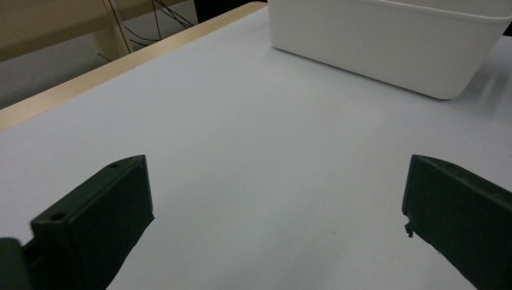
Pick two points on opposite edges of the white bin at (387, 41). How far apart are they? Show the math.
True size ≈ 24.4 cm
Edges: (283, 50), (490, 50)
Size in the image = 490 - 283 = 207 px
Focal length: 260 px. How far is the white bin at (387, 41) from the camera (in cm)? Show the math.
Distance from the camera = focal length · true size / size in the image = 260 · 24.4 / 207 = 30.6 cm
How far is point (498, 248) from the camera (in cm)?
6.1
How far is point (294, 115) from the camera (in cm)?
30.2
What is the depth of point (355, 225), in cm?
20.3
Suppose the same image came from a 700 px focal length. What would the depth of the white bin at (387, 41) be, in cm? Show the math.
Distance from the camera = focal length · true size / size in the image = 700 · 24.4 / 207 = 82.5 cm
